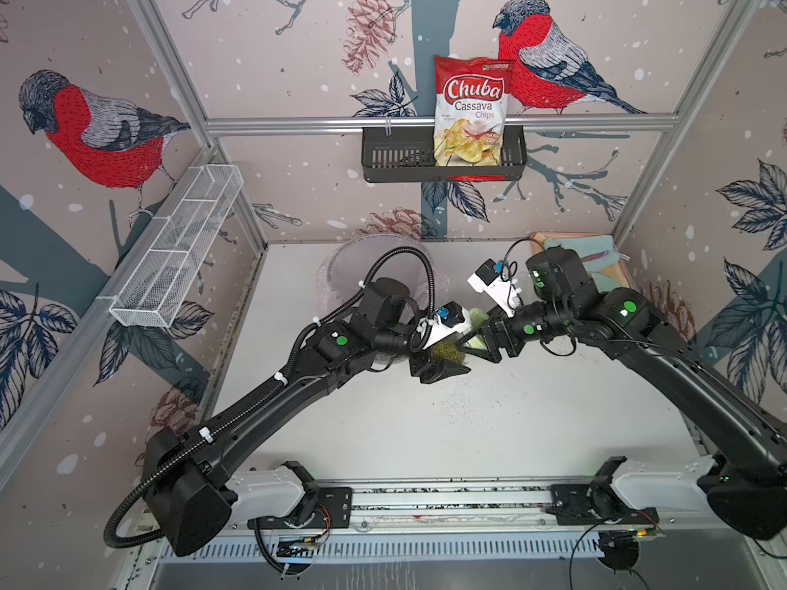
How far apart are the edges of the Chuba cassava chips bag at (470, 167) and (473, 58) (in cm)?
24.6
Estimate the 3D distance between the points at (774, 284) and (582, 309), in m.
0.520
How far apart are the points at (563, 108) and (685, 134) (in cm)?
32.5
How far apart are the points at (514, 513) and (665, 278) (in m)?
0.752
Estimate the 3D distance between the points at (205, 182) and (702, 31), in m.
1.207
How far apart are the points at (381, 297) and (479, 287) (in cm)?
16.2
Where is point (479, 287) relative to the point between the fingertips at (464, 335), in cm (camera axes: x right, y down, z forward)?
1.6, -8.8, -5.8
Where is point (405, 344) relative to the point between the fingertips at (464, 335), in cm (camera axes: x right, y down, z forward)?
-10.4, 0.6, -4.9
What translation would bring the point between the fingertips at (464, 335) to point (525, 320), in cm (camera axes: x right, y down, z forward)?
8.1, -3.8, -9.0
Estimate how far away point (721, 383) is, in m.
0.419
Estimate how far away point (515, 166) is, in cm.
96.1
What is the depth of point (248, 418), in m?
0.438
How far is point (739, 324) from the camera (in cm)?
80.5
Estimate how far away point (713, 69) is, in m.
0.850
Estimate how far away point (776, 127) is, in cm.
70.4
